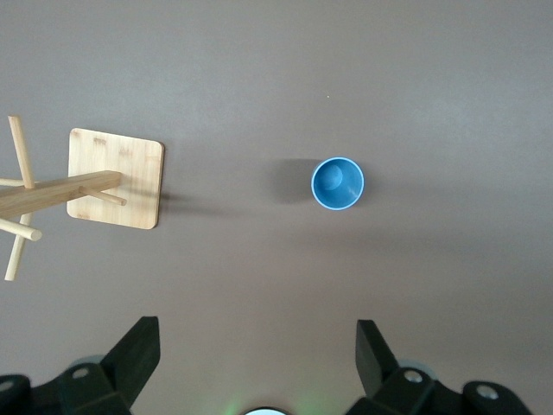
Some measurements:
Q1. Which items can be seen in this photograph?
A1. The photograph shows a blue cup, a wooden stand with pegs, and black gripper parts on a plain grey surface.

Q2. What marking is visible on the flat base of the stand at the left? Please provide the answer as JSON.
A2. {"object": "base of the stand", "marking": "wood grain"}

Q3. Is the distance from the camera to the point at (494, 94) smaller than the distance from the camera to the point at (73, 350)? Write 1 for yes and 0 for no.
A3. 1

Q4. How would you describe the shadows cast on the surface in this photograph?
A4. Soft and diffuse

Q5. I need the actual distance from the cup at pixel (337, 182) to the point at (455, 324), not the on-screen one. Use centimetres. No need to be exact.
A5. Somewhere around 38 cm.

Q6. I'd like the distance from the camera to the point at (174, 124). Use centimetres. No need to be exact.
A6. Maybe 58 cm.

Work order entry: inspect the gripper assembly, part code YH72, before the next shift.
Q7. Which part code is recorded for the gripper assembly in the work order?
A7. The part code recorded for the gripper assembly is YH72.

